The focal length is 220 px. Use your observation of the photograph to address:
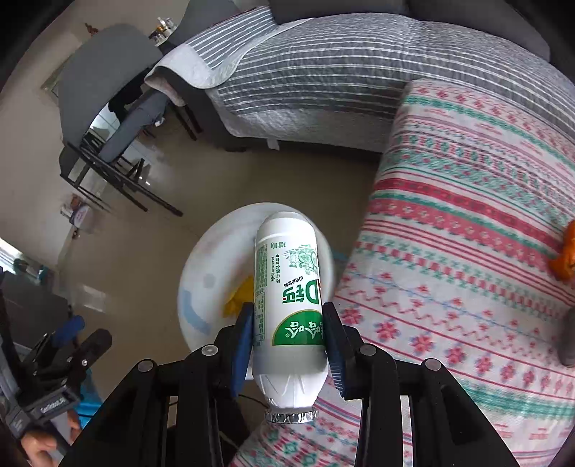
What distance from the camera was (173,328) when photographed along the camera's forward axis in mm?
617

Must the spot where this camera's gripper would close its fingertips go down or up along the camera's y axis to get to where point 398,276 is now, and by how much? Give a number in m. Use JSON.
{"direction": "up", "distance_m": 0.019}

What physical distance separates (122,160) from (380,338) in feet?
8.96

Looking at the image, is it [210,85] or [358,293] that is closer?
[358,293]

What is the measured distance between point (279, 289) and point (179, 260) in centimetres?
72.8

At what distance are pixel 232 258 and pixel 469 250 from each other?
0.28 m

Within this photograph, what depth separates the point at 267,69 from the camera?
375 mm

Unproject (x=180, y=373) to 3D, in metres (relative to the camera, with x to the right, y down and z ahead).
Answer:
(-0.041, 0.046, 0.067)

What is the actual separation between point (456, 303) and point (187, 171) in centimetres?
114.5

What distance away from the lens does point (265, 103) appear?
0.48 meters

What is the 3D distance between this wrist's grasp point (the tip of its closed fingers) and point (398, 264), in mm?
87

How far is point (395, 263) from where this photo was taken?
15.2 cm

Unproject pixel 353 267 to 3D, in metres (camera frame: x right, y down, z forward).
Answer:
(0.051, 0.012, 0.168)

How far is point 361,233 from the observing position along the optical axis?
0.18 meters

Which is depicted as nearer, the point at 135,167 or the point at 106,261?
the point at 106,261

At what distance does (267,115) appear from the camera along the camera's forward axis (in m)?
0.51

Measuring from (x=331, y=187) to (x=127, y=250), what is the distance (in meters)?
1.03

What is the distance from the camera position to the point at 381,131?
0.39m

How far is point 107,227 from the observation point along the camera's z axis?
3.995ft

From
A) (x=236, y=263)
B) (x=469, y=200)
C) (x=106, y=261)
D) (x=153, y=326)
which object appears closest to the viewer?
(x=469, y=200)

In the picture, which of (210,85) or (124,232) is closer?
(210,85)

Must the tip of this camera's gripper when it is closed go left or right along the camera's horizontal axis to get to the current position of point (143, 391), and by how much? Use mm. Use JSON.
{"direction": "left", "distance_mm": 49}

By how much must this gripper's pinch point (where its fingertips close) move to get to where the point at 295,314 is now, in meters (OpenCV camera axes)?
(0.002, -0.009, -0.033)

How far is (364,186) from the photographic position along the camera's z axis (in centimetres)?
56.0

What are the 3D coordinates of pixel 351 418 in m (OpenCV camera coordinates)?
(0.043, 0.114, 0.117)

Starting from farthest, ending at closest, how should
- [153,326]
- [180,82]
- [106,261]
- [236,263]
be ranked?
1. [106,261]
2. [153,326]
3. [180,82]
4. [236,263]

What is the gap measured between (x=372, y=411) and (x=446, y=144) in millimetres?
245
